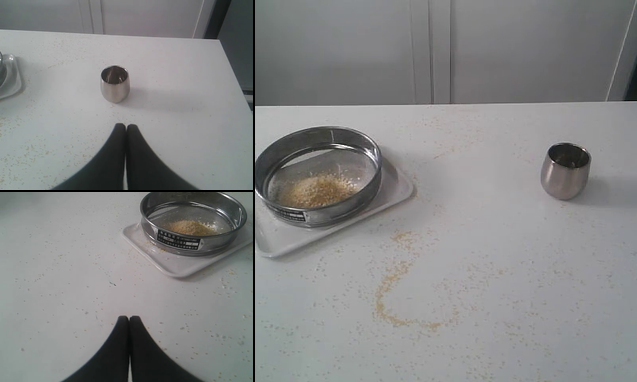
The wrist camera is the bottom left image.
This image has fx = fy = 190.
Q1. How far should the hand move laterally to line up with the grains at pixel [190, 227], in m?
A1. 0.123 to the right

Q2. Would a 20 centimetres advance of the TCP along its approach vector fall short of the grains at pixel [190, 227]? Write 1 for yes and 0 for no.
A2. 1

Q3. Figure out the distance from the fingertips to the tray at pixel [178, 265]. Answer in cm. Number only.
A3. 24.9

